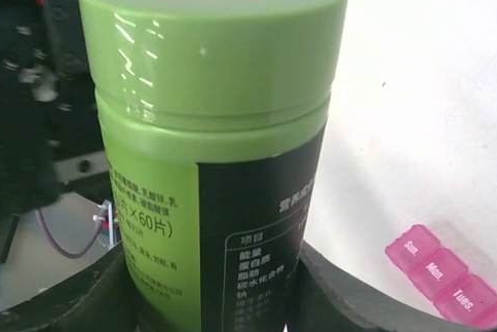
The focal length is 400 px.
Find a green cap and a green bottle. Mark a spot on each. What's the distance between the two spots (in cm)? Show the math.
Green cap: pixel (192, 39), depth ~ 6.1 cm
Green bottle: pixel (213, 56), depth ~ 6.2 cm
Gap in the image plane ~ 0.4 cm
Depth gap = 6.2 - 6.1 = 0.1 cm
Straight-line distance = sqrt(gap in the image plane**2 + depth gap**2) = sqrt(0.4**2 + 0.1**2) = 0.4 cm
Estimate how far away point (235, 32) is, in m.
0.060
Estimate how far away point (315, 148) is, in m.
0.085
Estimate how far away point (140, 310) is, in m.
0.115
